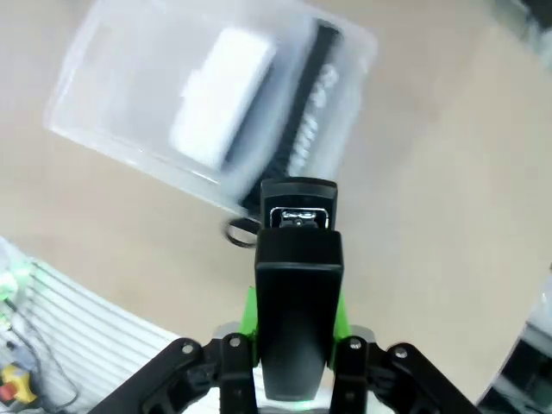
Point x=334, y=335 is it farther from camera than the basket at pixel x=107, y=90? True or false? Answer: False.
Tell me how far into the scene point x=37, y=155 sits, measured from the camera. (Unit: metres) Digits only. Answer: 0.328
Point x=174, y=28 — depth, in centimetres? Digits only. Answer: 29.1
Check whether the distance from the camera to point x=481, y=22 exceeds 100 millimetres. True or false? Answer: True.
